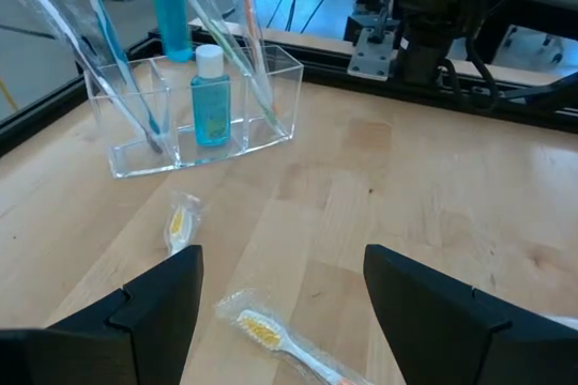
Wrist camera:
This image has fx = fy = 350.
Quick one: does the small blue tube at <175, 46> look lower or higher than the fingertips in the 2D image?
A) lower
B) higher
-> B
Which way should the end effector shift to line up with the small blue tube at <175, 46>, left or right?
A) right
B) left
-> B
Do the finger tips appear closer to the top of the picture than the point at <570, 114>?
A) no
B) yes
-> A
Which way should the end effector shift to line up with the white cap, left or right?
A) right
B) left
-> B
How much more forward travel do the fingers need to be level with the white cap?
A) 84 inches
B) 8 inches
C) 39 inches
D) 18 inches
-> B
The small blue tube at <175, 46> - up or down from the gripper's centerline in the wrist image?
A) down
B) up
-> B
